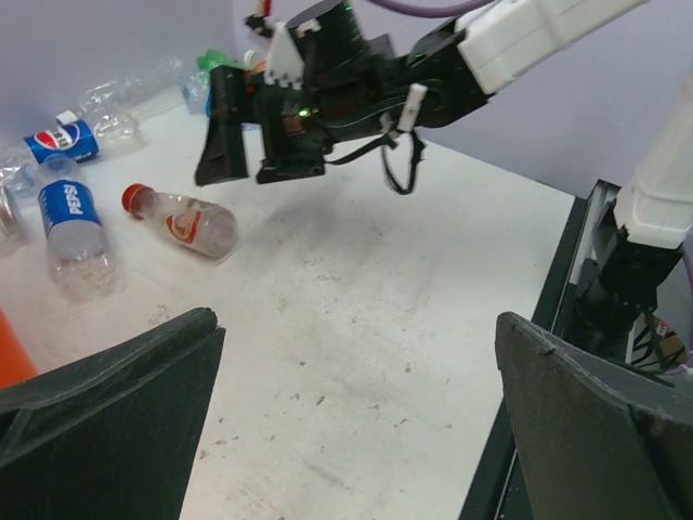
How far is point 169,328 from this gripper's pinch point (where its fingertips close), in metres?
0.055

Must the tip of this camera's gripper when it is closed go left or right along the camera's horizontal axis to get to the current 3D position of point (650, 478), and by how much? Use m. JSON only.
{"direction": "right", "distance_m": 0.039}

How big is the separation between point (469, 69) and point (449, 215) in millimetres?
328

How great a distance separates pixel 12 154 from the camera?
647 millimetres

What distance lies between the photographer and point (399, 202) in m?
0.678

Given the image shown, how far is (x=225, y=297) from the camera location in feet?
1.746

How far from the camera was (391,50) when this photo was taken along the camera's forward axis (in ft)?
1.294

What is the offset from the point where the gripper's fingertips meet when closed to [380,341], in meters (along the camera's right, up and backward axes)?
(0.035, -0.070, -0.356)

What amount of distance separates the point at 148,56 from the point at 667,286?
86.4 cm

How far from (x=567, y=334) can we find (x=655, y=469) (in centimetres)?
51.2

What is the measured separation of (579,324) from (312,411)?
32.5 centimetres

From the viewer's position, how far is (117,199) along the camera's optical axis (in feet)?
2.065

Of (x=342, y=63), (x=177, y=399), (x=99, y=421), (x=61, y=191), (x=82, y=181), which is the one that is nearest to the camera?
(x=99, y=421)

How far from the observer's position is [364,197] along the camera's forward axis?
0.677m

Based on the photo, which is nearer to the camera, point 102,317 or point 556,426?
point 556,426

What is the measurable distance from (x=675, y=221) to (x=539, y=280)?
0.656ft

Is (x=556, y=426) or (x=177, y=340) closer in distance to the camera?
(x=556, y=426)

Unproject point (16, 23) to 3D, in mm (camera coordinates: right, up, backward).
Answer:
(-411, 295, -605)

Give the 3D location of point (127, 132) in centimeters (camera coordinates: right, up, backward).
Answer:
(-32.1, 18.7, -70.4)

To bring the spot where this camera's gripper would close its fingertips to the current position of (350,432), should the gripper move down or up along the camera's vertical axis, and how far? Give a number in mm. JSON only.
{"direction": "down", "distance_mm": 141}

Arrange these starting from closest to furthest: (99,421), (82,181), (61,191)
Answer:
(99,421)
(61,191)
(82,181)

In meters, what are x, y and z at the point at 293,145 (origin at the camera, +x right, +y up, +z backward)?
(-0.050, 0.111, -0.461)

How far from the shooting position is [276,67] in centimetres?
44.8

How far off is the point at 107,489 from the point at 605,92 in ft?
2.562

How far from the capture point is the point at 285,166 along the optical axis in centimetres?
47.0

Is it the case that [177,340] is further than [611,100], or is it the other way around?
[611,100]

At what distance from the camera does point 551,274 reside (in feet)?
1.964
